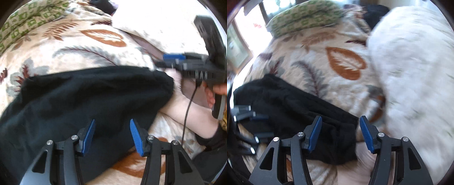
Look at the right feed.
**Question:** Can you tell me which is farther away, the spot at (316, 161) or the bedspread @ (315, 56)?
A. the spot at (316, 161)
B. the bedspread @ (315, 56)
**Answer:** B

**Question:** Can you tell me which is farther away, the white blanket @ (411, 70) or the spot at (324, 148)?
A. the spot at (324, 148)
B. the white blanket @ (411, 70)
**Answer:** A

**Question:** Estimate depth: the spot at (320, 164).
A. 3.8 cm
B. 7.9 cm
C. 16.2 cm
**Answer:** C

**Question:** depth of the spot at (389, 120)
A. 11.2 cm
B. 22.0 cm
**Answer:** A

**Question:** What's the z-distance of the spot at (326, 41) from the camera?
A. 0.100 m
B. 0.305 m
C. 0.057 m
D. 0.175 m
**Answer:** B

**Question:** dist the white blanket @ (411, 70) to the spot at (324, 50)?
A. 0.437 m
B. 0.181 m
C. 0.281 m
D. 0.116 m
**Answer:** C

